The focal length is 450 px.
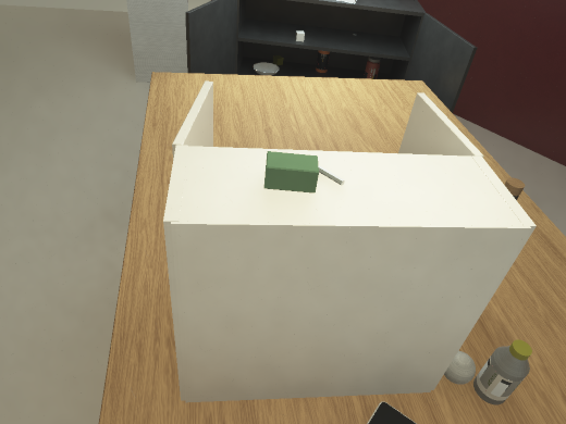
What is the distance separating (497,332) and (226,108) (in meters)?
1.06

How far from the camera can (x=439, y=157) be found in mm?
635

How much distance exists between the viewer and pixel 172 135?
1.34 m

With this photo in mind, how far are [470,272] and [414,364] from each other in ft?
0.72

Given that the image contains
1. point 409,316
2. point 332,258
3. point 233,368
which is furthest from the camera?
point 233,368

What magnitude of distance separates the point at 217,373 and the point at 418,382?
33.9cm

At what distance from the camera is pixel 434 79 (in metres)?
1.86

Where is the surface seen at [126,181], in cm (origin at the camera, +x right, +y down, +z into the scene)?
(-84.0, -16.7, 239.7)

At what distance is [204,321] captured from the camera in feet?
1.92

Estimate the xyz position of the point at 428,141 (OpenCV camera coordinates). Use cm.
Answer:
(25.2, -12.2, 77.4)

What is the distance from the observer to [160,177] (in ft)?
3.85

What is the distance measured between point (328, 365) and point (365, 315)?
12.9 centimetres

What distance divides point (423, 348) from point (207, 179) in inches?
16.52

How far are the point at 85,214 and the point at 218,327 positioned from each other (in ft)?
5.89

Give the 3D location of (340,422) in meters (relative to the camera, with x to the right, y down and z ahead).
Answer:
(0.092, 0.342, 0.718)

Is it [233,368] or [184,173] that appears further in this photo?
[233,368]

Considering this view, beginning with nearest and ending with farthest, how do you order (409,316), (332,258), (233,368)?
(332,258)
(409,316)
(233,368)

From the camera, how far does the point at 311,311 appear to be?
0.59 m

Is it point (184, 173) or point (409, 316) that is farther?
point (409, 316)

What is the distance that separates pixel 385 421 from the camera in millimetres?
719

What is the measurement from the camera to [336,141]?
140.9 cm

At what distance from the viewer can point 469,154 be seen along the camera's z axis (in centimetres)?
66.3
